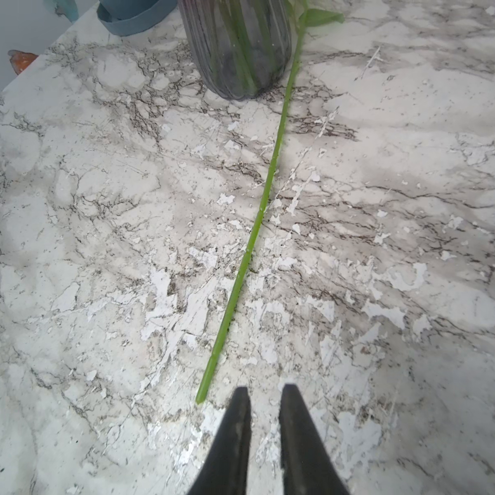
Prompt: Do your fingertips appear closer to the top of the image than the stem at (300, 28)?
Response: no

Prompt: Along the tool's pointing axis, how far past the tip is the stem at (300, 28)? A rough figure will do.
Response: 32 centimetres

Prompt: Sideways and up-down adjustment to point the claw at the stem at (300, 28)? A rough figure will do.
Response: 5 centimetres to the right, then 15 centimetres up

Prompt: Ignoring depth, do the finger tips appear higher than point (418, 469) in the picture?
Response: yes

